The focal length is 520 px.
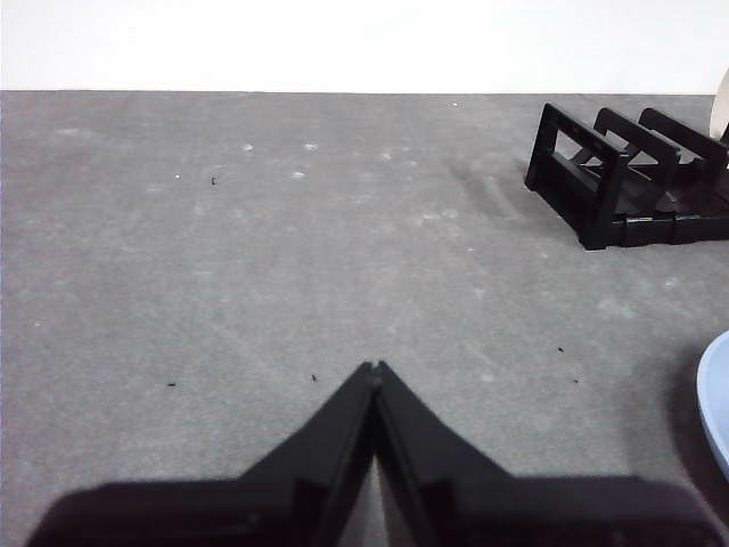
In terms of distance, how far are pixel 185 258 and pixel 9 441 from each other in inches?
6.23

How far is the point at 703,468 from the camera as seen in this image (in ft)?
0.794

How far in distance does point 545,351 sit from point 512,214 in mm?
170

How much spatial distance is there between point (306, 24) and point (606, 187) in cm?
46.0

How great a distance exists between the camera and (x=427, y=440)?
3.50 inches

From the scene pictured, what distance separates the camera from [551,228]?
1.402ft

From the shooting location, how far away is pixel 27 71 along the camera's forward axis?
0.644m

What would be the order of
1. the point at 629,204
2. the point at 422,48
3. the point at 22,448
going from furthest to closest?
the point at 422,48
the point at 629,204
the point at 22,448

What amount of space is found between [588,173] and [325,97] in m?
0.392

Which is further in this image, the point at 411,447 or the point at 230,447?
the point at 230,447

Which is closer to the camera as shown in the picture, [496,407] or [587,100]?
[496,407]

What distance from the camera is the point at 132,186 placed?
448 mm

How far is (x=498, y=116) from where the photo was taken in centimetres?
66.1

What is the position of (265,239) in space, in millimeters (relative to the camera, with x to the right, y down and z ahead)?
(-80, -26, 387)

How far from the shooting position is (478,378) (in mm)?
283

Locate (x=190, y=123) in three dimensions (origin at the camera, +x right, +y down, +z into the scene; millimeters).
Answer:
(-205, -169, 584)

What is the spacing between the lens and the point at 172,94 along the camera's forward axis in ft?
2.197
